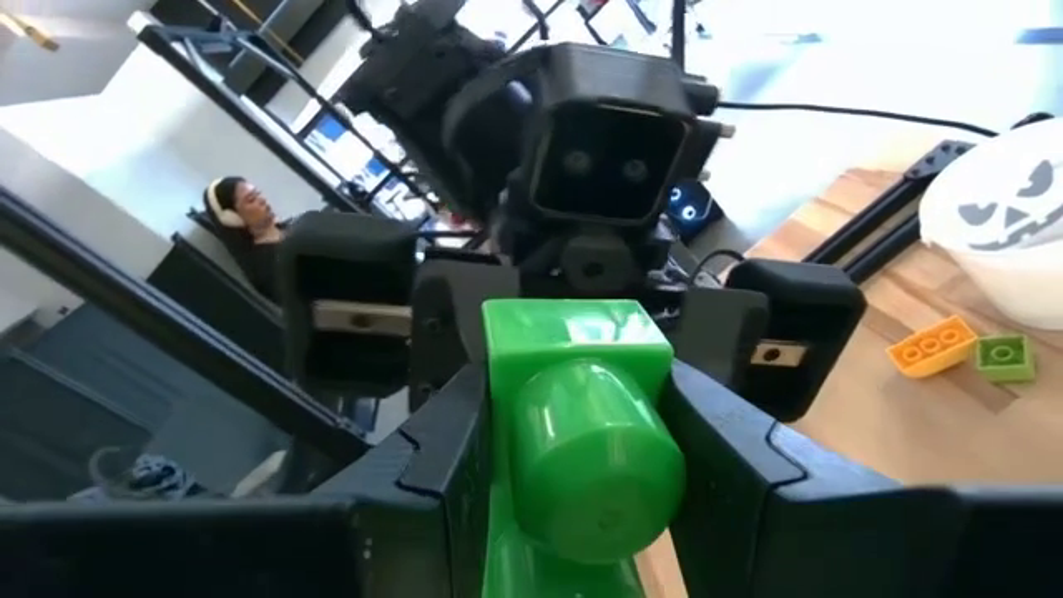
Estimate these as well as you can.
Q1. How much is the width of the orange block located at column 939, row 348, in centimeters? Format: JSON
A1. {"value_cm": 4}

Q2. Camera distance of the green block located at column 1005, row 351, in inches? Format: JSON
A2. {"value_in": 17}

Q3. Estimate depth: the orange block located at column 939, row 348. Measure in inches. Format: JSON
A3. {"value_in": 19}

